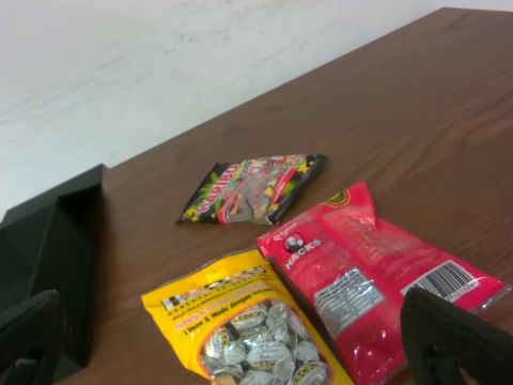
How far past the fingertips, in the pointing direction, is the yellow packet? -> 10.0 cm
How far to the side of the end effector does the yellow packet lie? -> 0.7 cm right
vertical gripper-frame offset to the yellow packet? -> 11.1 cm down
